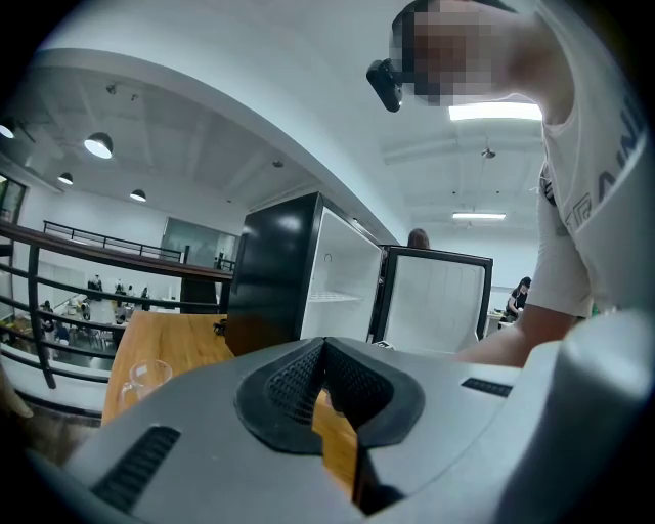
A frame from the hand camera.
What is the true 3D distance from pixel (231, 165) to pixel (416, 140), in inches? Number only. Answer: 145.8
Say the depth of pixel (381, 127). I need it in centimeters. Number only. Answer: 200.1
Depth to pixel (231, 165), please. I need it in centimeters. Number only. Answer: 278.7
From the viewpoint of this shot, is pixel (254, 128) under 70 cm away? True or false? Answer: false
